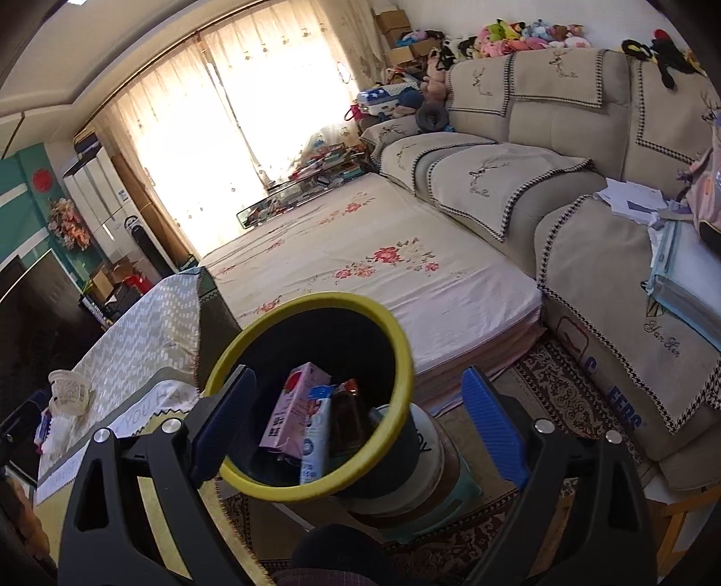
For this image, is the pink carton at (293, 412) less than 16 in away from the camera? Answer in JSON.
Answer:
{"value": true}
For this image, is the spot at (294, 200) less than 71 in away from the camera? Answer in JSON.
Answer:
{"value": false}
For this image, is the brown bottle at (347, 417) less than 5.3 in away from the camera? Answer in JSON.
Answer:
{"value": false}
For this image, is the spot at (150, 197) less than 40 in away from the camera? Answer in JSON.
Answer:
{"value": false}
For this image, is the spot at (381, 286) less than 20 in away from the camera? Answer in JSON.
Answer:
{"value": false}
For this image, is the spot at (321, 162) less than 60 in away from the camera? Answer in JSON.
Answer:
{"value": false}
